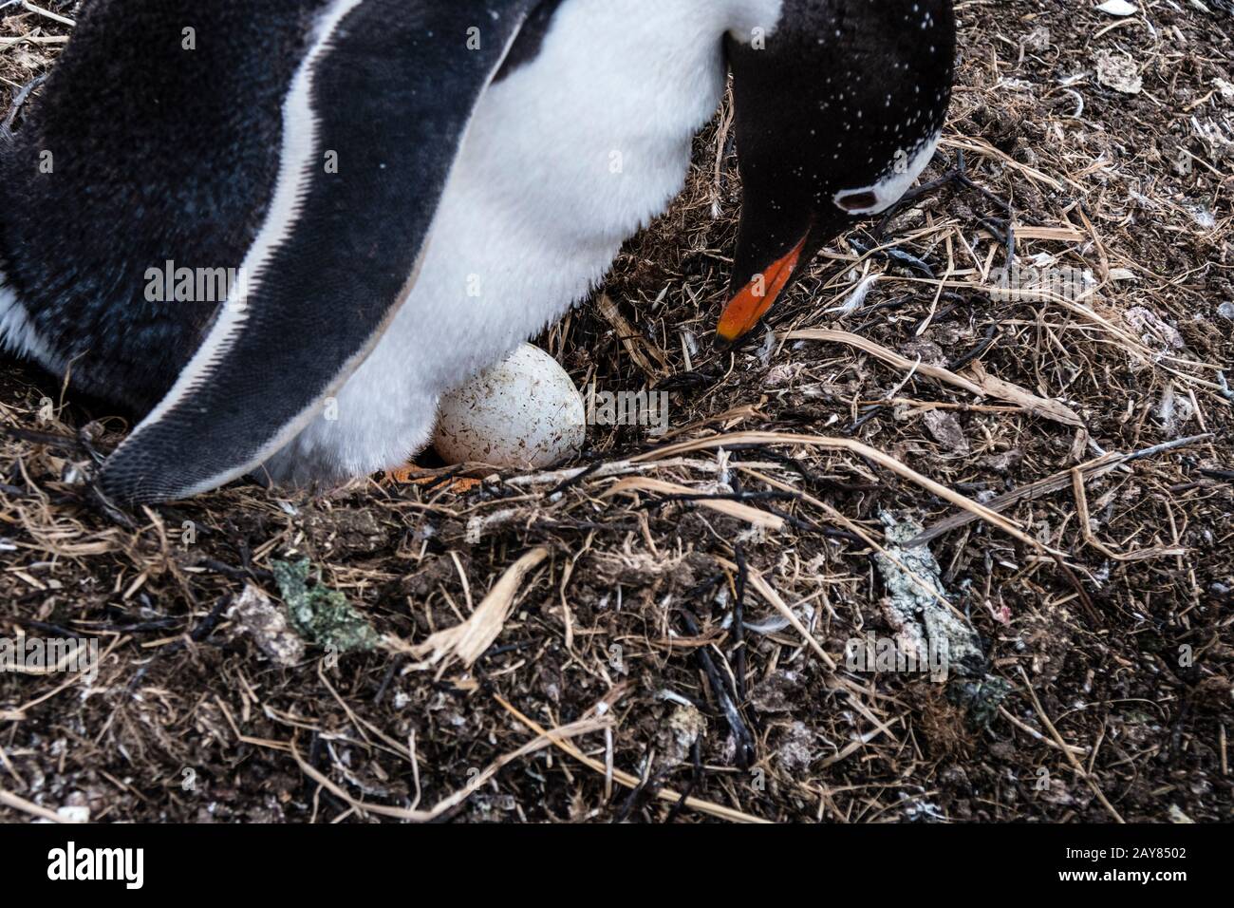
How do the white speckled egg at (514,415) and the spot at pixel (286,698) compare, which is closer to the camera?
The spot at pixel (286,698)
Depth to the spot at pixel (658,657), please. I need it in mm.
562 mm
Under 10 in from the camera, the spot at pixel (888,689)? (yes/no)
No
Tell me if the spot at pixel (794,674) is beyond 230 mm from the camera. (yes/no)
Yes
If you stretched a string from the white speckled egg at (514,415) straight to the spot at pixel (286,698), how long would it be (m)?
0.182 m
